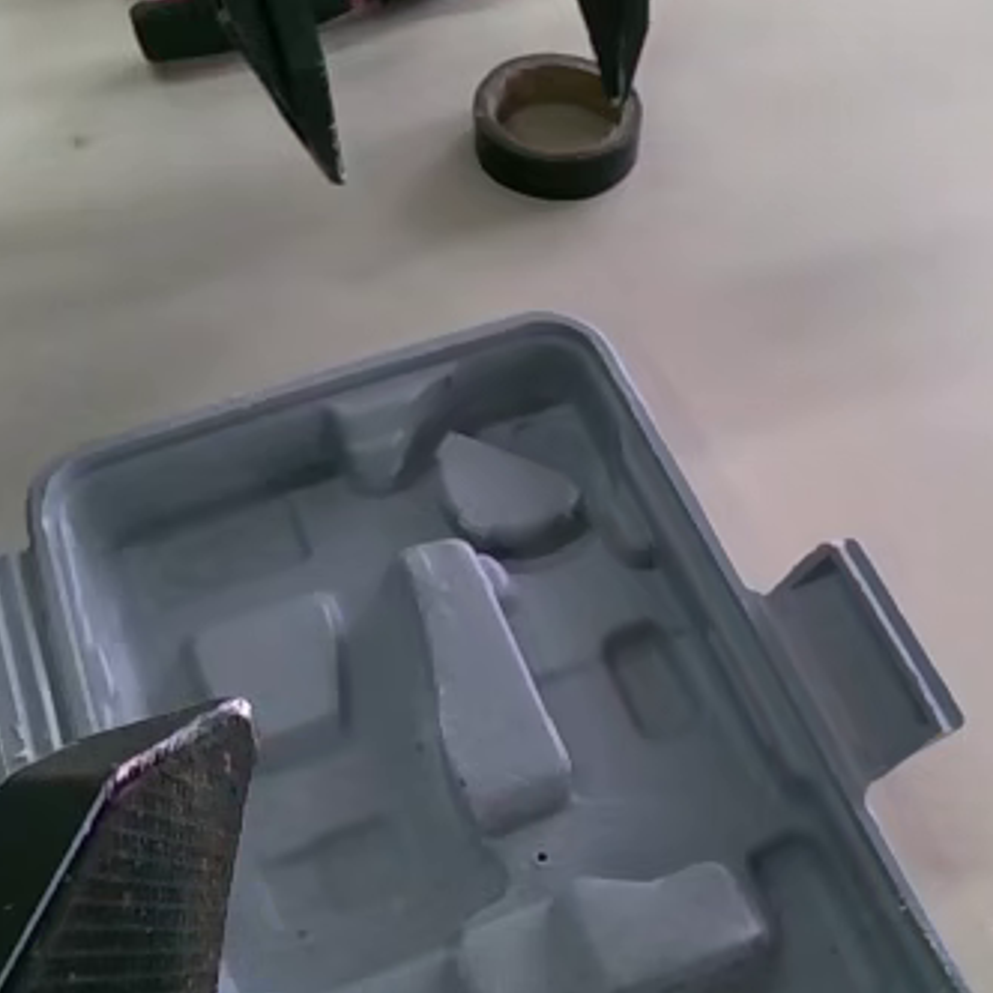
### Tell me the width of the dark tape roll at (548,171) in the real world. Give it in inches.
Close to 1.6 inches.

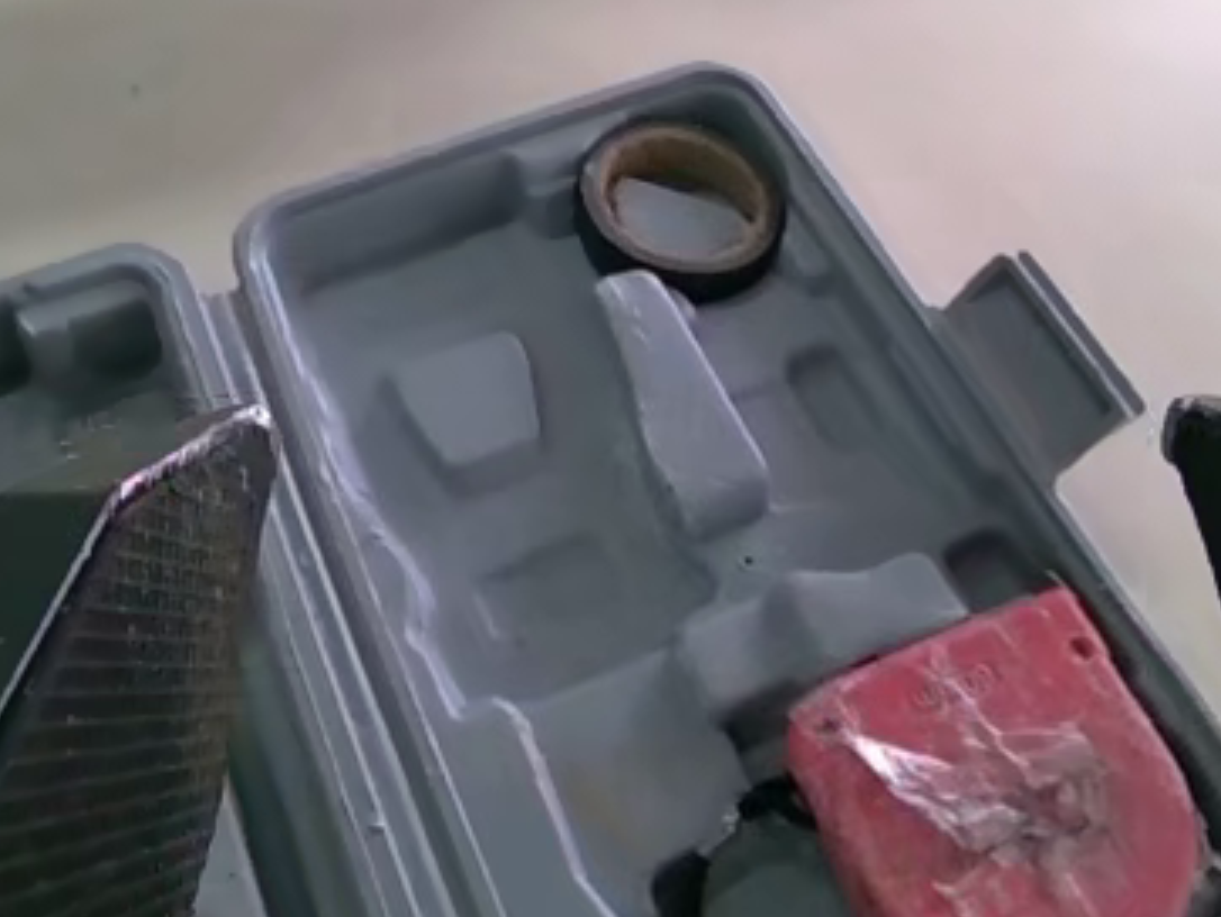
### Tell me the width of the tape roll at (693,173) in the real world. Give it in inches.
Close to 1.7 inches.

